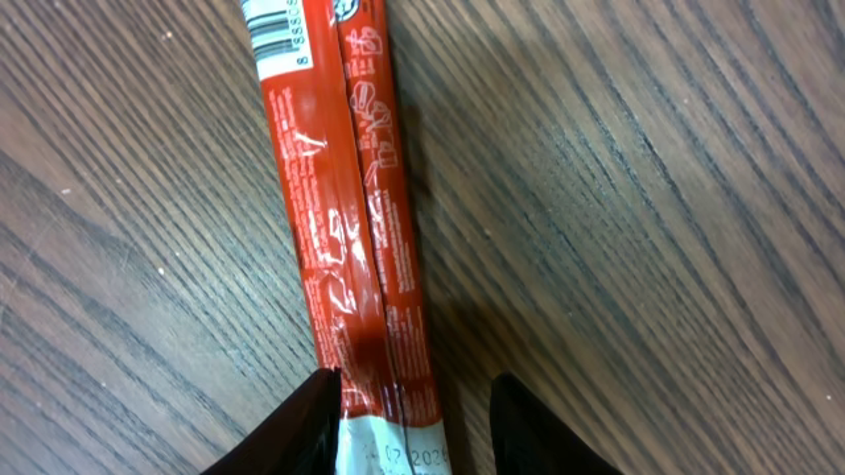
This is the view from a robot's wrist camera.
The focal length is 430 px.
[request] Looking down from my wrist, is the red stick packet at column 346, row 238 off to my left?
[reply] yes
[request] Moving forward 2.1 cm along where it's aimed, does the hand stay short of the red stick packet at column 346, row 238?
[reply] no
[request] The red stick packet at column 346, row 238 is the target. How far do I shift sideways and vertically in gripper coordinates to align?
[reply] 1.5 cm to the left, 3.3 cm up
